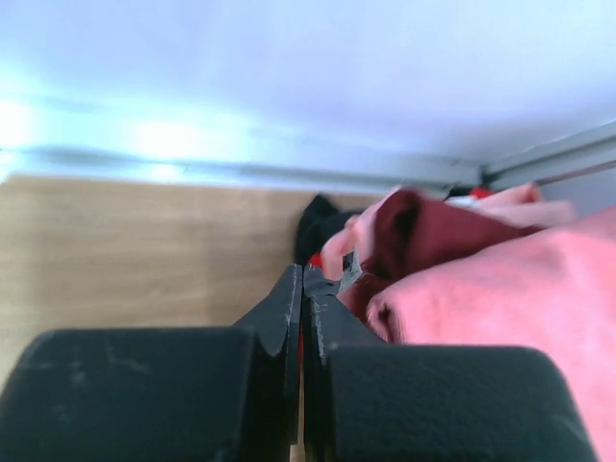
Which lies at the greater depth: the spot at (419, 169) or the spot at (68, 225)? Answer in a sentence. Depth comparison of the spot at (419, 169) and the spot at (68, 225): the farther is the spot at (419, 169).
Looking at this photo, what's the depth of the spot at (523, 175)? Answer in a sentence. The camera sees the spot at (523, 175) at a depth of 34.3 cm.
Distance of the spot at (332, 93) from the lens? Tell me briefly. The spot at (332, 93) sits 18.8 cm from the camera.
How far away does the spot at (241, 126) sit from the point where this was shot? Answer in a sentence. The camera sees the spot at (241, 126) at a depth of 20.4 cm.
